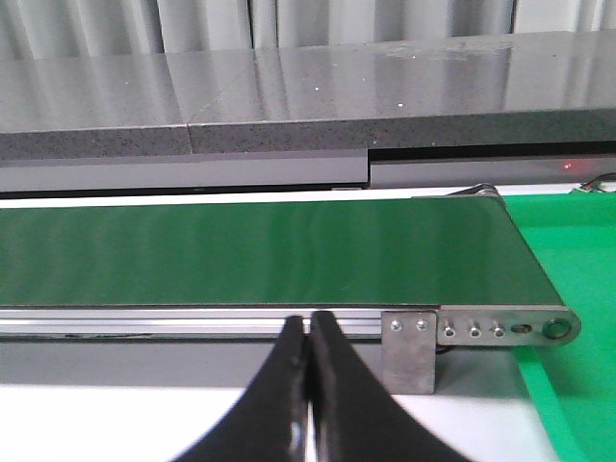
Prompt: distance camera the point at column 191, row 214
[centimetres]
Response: 42.3 cm.

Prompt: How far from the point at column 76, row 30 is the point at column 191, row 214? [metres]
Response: Somewhere around 1.012 m.

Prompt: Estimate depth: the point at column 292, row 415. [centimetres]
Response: That's 7.2 cm.

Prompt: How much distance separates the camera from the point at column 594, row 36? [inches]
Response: Depth: 38.5 in.

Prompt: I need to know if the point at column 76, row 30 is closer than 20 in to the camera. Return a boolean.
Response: False

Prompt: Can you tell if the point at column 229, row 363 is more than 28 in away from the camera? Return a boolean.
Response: False

